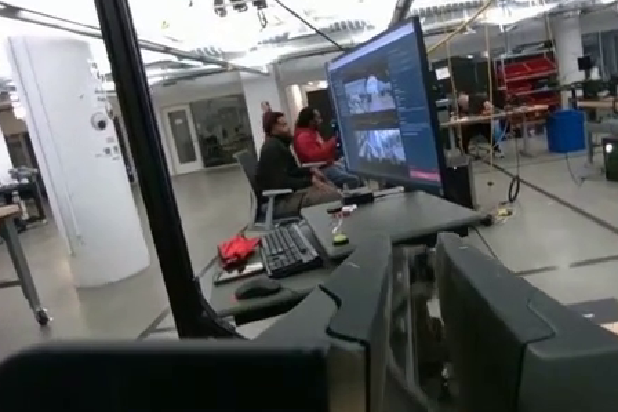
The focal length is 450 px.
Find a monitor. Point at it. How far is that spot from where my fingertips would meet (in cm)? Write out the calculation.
Where the fingertips would meet: at (414, 250), depth ≈ 10.9 cm
Monitor: at (378, 75), depth ≈ 124.8 cm
Forward = object depth - fingertip depth = 124.8 - 10.9 = 113.9 cm
Right of the fingertips ≈ 1.0 cm
Down from the fingertips ≈ -29.4 cm
Total distance = sqrt(forward^2 + right^2 + down^2) = sqrt(113.9^2 + 1.0^2 + (-29.4)^2) = 117.6 cm
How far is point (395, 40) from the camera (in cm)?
110.9
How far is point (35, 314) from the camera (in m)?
3.598
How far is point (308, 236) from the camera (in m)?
1.538
